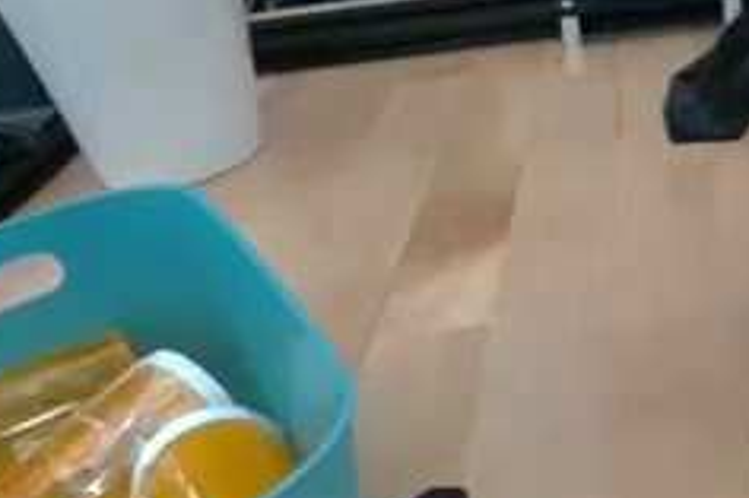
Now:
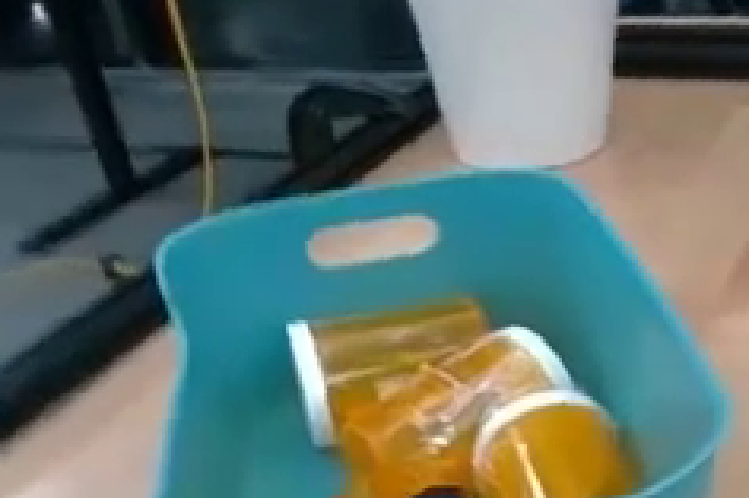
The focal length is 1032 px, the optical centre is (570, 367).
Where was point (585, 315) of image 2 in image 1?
[235, 326]
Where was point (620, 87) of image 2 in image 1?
[271, 83]
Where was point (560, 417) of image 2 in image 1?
[211, 435]
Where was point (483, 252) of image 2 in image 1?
[117, 280]
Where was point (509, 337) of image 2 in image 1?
[153, 365]
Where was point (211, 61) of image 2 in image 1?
out of view
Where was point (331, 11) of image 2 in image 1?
out of view
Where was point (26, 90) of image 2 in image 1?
out of view
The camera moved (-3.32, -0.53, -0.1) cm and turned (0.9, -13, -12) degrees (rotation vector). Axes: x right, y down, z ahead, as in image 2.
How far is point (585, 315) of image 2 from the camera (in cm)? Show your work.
Match in image 1: (235, 326)
Lens distortion: small
Without the rotation = (235, 326) rotated by (-0.9, 13, 12) degrees = (492, 302)
Parallax in x = 492 - 585 = -93 px
Pixels from centre = 492 - 570 = -78 px
Depth = (focal length * move right - pixels from centre * move ahead) / parallax = (1032 * (-3.32) - (-78) * (-0.1)) / (-93) = (-3426.24 - 7.8) / (-93) = -3434.04 / (-93) = 36.9 cm
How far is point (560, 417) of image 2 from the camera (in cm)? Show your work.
Match in image 1: (211, 435)
Lens distortion: small
Without the rotation = (211, 435) rotated by (-0.9, 13, 12) degrees = (449, 399)
Parallax in x = 449 - 560 = -111 px
Pixels from centre = 449 - 570 = -121 px
Depth = (focal length * move right - pixels from centre * move ahead) / parallax = (1032 * (-3.32) - (-121) * (-0.1)) / (-111) = (-3426.24 - 12.1) / (-111) = -3438.34 / (-111) = 31.0 cm
